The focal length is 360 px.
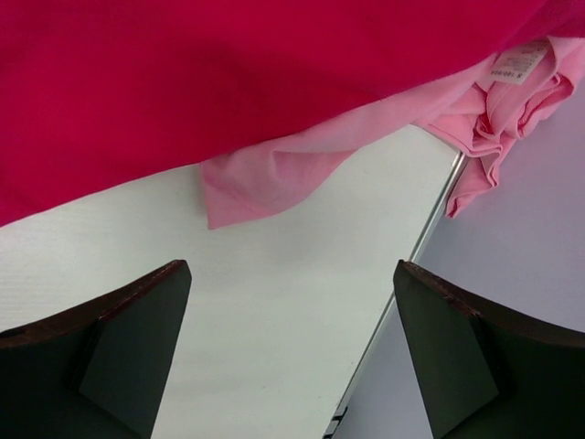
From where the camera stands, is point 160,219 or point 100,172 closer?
point 100,172

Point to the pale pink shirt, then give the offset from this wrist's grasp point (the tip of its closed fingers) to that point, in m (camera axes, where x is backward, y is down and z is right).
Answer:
(274, 174), offset (-0.056, -0.046, -0.008)

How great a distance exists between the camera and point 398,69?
19.5 centimetres

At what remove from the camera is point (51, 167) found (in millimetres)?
184

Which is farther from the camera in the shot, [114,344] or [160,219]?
[160,219]

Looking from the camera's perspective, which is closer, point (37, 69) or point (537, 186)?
point (37, 69)

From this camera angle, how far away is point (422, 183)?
303mm

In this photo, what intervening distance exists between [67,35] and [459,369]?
0.670 feet

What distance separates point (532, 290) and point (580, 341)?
0.961 ft

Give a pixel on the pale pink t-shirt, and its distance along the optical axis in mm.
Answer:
(302, 155), 220 mm

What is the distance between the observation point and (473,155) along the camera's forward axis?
0.972ft

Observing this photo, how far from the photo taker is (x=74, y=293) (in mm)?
215

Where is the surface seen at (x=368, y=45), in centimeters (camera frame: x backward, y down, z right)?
(-19.1, -9.2, 4.2)

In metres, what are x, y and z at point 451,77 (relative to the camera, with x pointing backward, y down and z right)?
(-0.217, -0.085, 0.098)

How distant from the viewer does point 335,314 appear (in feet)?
1.05

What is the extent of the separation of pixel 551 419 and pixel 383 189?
235mm

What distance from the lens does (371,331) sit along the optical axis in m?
0.35

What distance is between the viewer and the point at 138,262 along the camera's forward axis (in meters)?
0.23

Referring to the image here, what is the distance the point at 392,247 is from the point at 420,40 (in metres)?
0.18
